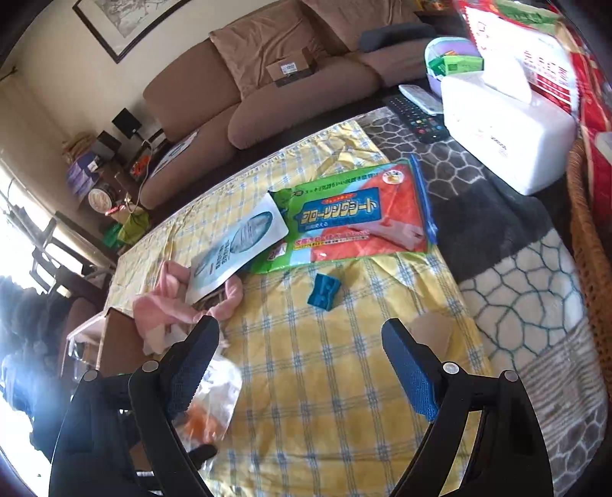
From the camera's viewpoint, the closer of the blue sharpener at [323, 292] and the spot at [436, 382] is the spot at [436, 382].
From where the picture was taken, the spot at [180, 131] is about 1233 mm away.
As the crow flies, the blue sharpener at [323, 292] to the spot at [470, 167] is 232 mm.
